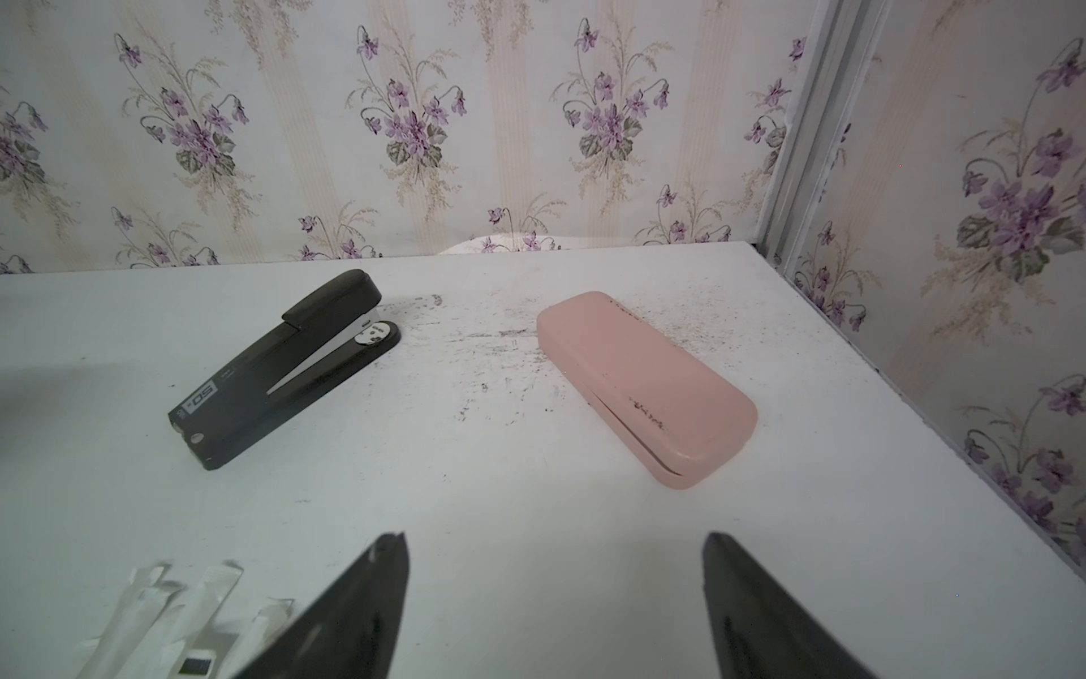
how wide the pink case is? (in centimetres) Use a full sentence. The span of the pink case from edge to edge is 7.1 cm.
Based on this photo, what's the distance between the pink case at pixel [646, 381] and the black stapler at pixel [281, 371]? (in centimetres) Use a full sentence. distance from the pink case to the black stapler is roughly 24.4 cm
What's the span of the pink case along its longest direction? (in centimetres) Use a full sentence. Taking its longest dimension, the pink case measures about 15.9 cm.
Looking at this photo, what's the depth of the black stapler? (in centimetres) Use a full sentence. Looking through the camera, the black stapler is about 25.8 cm away.
